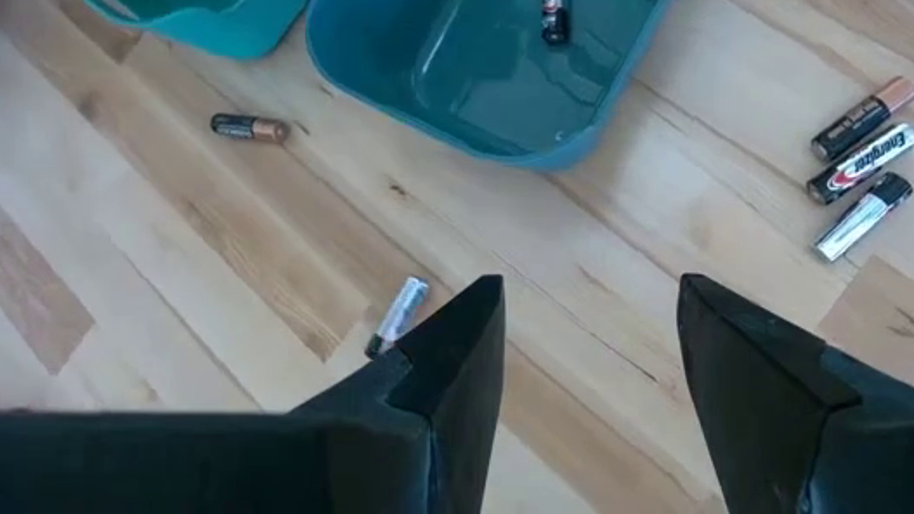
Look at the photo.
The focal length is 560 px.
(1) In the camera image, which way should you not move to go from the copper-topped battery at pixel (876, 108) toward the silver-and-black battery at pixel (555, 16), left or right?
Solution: right
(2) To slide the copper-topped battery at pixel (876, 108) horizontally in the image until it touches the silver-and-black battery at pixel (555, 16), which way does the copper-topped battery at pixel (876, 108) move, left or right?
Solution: left
